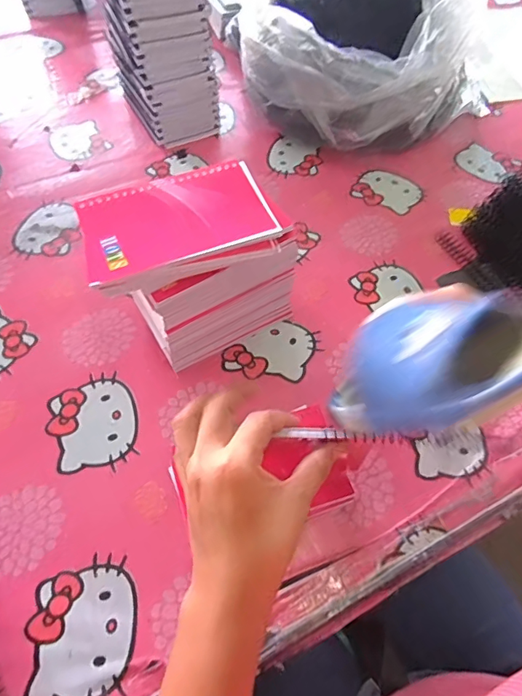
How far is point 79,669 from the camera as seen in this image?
1.078ft

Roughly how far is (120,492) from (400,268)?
359 millimetres

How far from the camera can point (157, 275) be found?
0.328 m

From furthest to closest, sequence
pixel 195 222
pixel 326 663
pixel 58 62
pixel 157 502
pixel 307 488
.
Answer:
pixel 58 62, pixel 326 663, pixel 157 502, pixel 195 222, pixel 307 488

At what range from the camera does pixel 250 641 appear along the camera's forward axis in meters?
0.262

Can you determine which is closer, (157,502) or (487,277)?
(157,502)

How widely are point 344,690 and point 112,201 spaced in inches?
20.05

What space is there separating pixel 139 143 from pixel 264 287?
0.325 meters

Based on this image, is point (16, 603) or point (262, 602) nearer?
point (262, 602)

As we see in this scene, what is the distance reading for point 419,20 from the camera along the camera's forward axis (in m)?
0.518

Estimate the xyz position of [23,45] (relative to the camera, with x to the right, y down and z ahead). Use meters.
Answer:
(-0.384, -0.491, 0.735)

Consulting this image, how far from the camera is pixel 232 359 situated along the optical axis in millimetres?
452

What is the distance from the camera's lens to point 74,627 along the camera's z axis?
0.342 metres

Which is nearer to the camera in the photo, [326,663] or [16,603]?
[16,603]

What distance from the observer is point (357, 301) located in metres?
0.493

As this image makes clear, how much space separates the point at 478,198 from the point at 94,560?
0.570 meters

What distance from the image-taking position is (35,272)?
494 mm

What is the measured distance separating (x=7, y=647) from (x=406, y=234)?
520 millimetres

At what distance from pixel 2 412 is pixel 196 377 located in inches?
6.75

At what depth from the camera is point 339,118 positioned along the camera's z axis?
0.557 metres

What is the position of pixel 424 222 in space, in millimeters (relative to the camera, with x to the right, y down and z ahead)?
(196, -151, 552)

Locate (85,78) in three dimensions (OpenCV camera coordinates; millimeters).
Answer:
(-263, -404, 683)

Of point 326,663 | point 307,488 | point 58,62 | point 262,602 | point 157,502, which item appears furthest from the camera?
point 58,62
